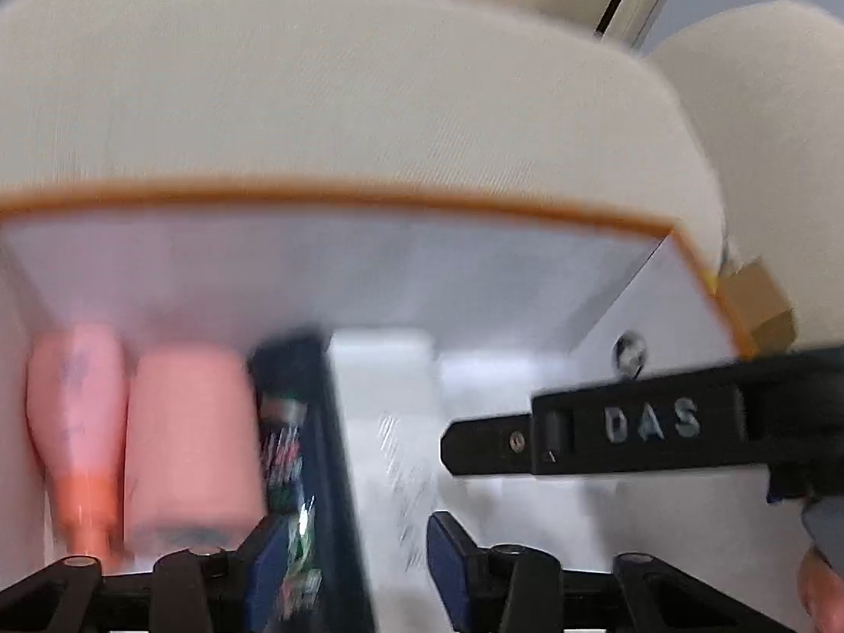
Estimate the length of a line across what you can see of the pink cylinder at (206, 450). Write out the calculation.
Physical size: about 5.0 cm
Edge pixels: (126, 450), (258, 450)
Size in pixels = 258 - 126 = 132 px
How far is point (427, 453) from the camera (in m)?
0.244
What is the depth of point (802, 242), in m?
0.349
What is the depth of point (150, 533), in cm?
18.6
